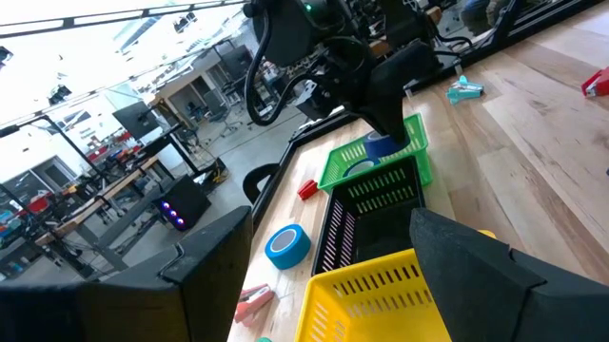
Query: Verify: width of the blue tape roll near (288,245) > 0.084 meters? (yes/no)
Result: no
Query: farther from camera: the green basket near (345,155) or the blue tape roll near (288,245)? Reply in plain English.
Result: The green basket is farther.
